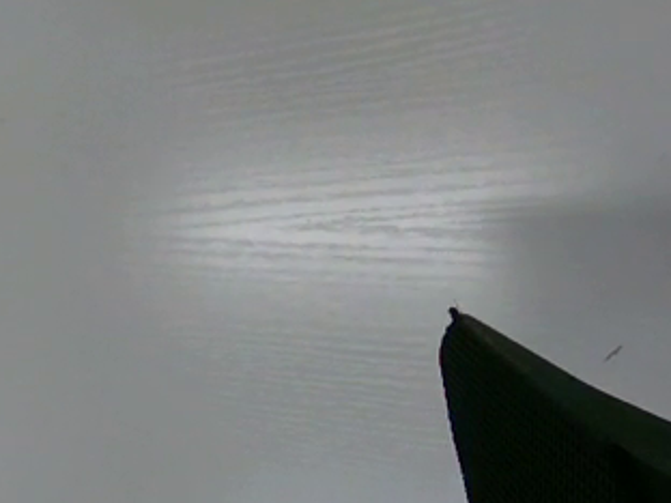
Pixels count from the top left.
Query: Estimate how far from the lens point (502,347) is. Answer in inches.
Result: 5
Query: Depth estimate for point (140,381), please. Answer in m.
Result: 0.38
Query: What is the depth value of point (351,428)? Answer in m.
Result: 0.34
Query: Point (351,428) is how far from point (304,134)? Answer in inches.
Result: 5
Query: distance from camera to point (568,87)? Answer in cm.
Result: 30
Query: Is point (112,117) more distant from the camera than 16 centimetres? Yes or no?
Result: Yes.
